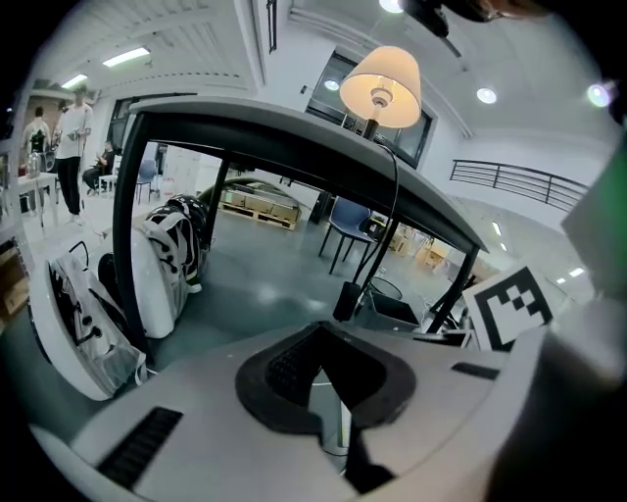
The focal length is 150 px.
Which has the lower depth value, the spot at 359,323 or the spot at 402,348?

spot at 402,348

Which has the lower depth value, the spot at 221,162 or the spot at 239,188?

spot at 221,162

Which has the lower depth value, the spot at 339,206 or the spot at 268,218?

spot at 339,206

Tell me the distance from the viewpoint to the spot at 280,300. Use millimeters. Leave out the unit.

853

